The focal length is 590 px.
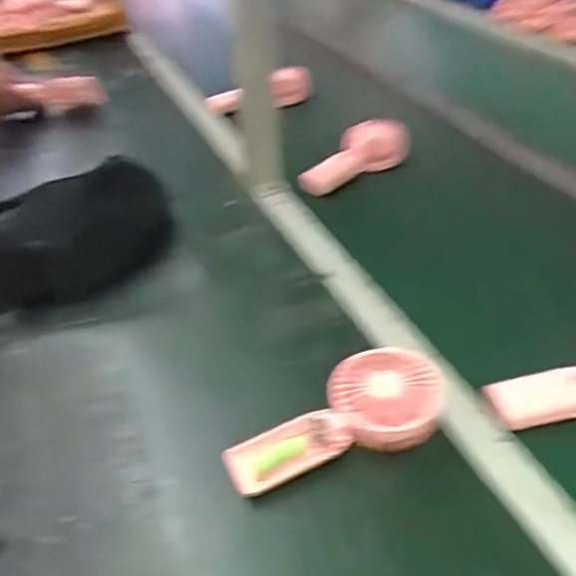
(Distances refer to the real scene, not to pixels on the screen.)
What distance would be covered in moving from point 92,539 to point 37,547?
0.137ft

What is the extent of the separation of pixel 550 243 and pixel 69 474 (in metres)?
0.834

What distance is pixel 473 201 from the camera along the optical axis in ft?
3.119

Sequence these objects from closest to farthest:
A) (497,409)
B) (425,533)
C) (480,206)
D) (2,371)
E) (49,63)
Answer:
(425,533), (497,409), (2,371), (480,206), (49,63)

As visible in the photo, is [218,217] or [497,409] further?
[218,217]

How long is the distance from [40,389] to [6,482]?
4.25 inches

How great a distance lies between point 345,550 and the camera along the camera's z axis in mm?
436

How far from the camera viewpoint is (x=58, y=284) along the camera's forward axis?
64.5 centimetres

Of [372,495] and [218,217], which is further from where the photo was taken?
[218,217]

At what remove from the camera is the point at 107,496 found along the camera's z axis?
18.53 inches

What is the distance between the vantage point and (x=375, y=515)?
45.5 centimetres

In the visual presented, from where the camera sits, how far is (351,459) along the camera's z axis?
1.605 feet

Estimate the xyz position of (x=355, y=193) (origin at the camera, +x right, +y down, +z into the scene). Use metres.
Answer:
(0.100, -0.140, 0.875)

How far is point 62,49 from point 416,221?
79.1 cm

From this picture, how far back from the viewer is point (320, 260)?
28.05 inches

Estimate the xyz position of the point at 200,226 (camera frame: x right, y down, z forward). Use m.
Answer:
(-0.115, -0.081, 0.776)

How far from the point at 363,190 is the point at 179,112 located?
0.361 m

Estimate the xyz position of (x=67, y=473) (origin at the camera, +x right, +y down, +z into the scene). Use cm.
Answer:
(-18.5, 15.6, 49.4)

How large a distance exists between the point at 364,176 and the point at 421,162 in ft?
0.315

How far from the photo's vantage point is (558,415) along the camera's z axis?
52.9cm

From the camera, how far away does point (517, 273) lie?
1013 mm

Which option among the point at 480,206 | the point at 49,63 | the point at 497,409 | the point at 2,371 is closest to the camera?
the point at 497,409

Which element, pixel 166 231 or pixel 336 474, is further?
pixel 166 231
